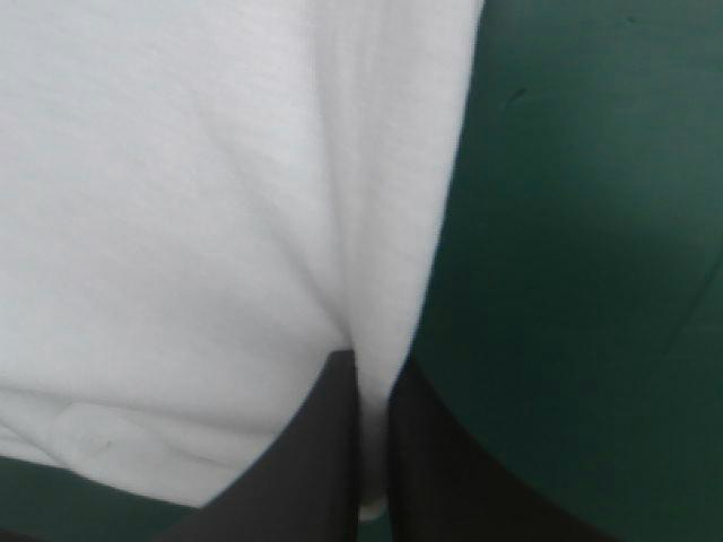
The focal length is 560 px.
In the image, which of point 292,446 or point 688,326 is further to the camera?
point 688,326

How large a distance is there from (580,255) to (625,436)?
0.167ft

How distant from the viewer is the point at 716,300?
0.432 feet

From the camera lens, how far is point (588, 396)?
146 mm

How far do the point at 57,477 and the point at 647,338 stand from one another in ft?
0.628

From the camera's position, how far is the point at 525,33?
125 mm

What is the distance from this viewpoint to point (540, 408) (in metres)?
0.150

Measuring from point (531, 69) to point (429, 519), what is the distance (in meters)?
0.100

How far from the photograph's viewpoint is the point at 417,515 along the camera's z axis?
0.064 meters

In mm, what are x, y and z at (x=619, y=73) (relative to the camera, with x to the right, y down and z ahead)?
(56, -37, 123)

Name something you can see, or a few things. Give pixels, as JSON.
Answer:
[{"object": "T-shirt", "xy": [202, 202]}]

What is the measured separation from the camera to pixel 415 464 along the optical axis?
76mm

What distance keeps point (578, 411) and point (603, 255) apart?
0.142 feet

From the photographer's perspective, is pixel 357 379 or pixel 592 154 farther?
pixel 592 154

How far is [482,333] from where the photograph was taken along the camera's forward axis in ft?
0.484

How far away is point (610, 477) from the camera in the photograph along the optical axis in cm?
15.1

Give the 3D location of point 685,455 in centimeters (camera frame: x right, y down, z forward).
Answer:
(8.3, 5.4, 14.4)

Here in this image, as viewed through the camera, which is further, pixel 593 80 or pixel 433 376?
pixel 433 376
